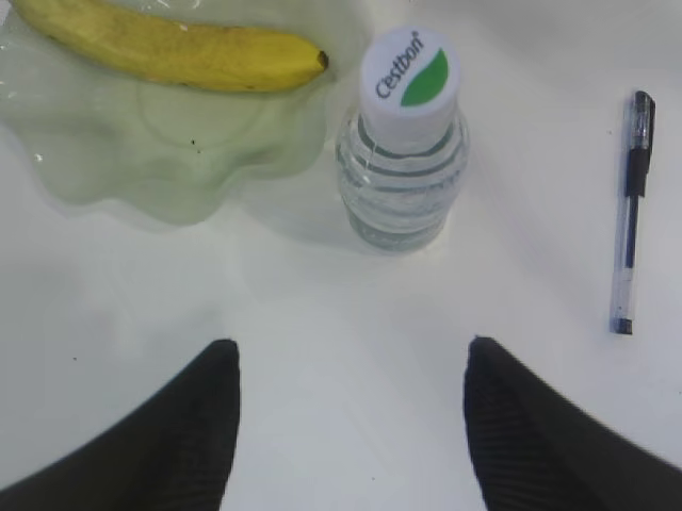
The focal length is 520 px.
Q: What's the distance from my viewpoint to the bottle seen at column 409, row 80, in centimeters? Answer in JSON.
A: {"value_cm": 16.2}
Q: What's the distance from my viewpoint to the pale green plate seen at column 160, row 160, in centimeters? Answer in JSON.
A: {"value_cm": 35.0}
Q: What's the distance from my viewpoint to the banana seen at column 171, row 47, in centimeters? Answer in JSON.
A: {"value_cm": 33.5}
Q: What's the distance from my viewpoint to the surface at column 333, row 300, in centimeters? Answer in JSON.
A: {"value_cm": 32.7}
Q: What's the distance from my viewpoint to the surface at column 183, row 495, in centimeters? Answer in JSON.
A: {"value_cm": 8.4}
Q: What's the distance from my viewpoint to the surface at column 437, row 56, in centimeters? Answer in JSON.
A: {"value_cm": 16.3}
